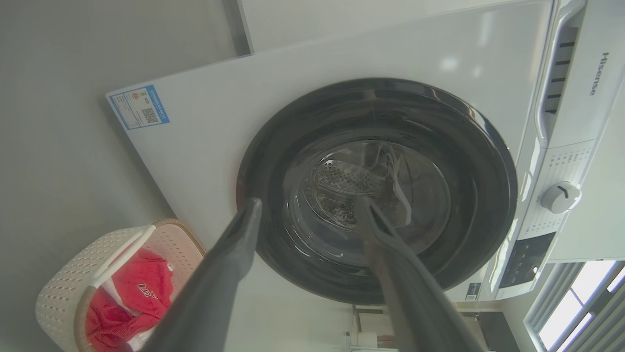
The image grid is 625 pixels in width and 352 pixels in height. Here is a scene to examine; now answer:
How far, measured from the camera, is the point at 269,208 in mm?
446

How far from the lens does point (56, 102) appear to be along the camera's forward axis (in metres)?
0.364

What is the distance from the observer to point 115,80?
0.466 m

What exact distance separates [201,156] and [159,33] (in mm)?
396

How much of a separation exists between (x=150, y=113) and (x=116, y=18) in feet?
0.836

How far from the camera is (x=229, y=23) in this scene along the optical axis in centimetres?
91.2

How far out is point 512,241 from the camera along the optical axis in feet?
1.575

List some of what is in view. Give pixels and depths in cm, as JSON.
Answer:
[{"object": "basket", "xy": [59, 289], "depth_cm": 30.1}]

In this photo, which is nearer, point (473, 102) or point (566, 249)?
point (473, 102)

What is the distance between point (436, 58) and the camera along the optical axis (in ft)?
1.038

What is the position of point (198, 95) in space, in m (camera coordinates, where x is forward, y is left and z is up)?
(0.390, 0.189, 0.155)

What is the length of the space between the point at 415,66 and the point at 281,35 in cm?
71.8

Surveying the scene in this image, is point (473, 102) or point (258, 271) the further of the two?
point (258, 271)

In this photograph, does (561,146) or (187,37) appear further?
(187,37)

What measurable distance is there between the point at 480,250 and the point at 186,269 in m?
0.582

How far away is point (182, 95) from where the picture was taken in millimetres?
395

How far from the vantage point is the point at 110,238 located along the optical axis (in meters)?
0.378

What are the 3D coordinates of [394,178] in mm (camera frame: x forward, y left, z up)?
(437, -150, 18)
